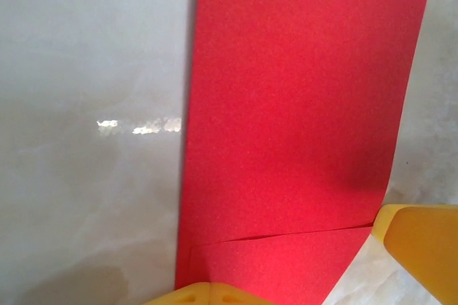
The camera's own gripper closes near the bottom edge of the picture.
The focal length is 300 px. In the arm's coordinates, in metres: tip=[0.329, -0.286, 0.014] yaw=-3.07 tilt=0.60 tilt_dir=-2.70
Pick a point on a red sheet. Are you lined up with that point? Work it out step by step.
Red sheet: pixel (300, 81)
Where the gripper would land if lowered vertically: (206, 294)
Offset right in the picture: about 0.032 m
Offset up in the picture: about 0.065 m
Picture right, in the arm's axes = (cos(yaw), sin(yaw)) = (cos(-3.07), sin(-3.07)) = (-0.997, -0.072)
Picture up, in the arm's axes = (-sin(yaw), cos(yaw)) = (0.072, -0.997)
Move = offset right * picture right + offset up * picture up = 0.032 * (-0.997, -0.072) + 0.065 * (0.072, -0.997) = (-0.027, -0.067) m
Goal = tip + move = (0.329, -0.286) + (-0.027, -0.067) = (0.302, -0.353) m
Length of the move = sqrt((-0.027)^2 + (-0.067)^2) = 0.072 m
Lined up (within 0.02 m)? 0.072 >= 0.02, so no
